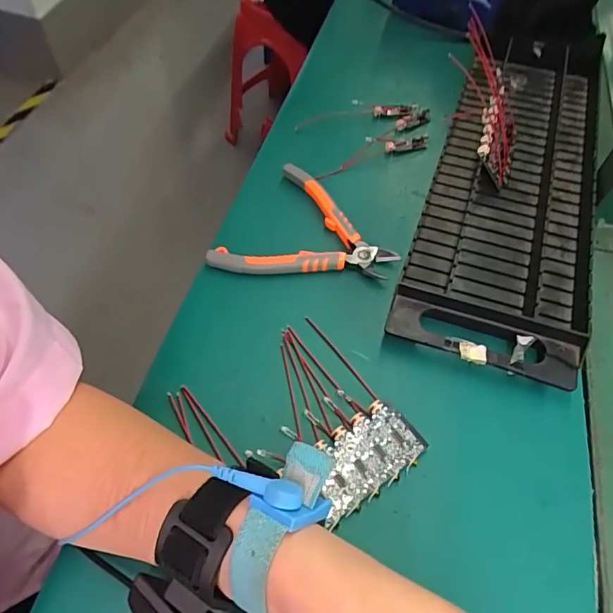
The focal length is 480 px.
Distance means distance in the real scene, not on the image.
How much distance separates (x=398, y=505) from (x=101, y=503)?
172 mm

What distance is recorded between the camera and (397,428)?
31.6 cm

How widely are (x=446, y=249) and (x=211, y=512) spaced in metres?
0.286

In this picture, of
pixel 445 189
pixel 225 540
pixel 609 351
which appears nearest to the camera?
pixel 225 540

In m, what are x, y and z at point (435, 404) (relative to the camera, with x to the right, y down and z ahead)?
(0.089, 0.067, 0.333)

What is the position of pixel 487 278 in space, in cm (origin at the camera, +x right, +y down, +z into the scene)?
(14.8, -2.3, 39.5)

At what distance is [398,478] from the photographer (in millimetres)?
303

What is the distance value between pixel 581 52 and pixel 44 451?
1.931ft

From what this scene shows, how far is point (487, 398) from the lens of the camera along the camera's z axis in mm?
332

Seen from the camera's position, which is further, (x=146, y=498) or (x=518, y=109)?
(x=518, y=109)

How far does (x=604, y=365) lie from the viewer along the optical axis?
0.347 meters

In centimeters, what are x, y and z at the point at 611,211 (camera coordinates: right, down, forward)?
(25.9, -8.0, 41.0)

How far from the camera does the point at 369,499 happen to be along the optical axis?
0.294m

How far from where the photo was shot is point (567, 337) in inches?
13.11

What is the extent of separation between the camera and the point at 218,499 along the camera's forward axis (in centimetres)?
20.9

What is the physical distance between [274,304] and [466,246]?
0.557ft

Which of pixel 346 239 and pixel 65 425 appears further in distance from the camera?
pixel 346 239

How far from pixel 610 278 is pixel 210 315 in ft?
1.078

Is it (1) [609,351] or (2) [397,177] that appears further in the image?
(2) [397,177]

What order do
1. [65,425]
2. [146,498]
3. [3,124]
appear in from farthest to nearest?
[3,124]
[65,425]
[146,498]

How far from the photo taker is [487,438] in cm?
32.3

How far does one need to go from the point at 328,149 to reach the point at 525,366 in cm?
30.9

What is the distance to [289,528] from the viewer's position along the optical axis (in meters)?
0.188
